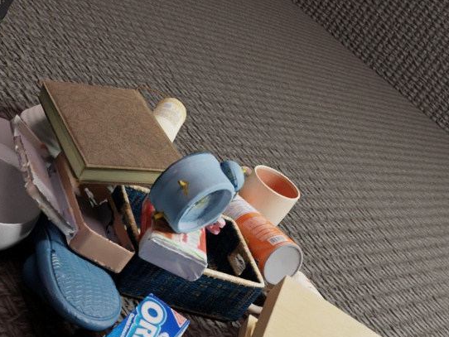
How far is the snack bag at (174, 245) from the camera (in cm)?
88.1
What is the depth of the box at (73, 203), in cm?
88.1
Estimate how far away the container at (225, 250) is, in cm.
96.6
